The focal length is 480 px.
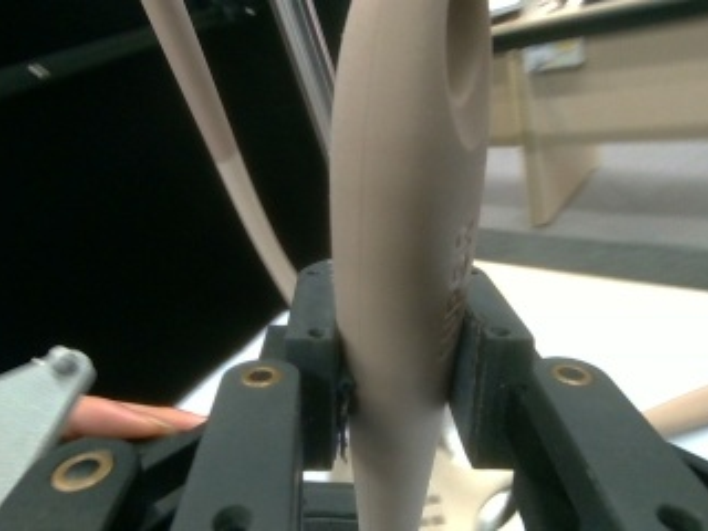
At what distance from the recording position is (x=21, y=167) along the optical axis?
3.170ft

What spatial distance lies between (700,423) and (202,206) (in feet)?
3.732

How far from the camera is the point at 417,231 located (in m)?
0.071

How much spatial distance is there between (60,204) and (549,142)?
1.542 m

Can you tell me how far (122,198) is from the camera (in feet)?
3.615

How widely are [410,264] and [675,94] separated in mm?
1694

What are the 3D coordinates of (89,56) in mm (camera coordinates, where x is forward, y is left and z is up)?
(1028, 577, 456)

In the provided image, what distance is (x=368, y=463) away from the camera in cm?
10.4

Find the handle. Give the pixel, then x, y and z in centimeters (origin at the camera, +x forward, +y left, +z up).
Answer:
[405,253], at (7.3, -0.8, 0.2)

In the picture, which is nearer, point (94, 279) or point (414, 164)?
point (414, 164)

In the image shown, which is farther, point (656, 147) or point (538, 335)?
point (656, 147)

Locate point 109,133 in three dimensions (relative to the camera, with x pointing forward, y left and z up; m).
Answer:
(1.075, 0.556, 0.299)

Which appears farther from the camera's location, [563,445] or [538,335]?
[538,335]

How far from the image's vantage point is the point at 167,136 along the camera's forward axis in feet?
3.821

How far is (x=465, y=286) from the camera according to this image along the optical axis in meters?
0.086

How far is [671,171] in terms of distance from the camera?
6.575ft

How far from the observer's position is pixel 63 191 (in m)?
1.018

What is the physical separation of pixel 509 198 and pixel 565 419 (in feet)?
7.463
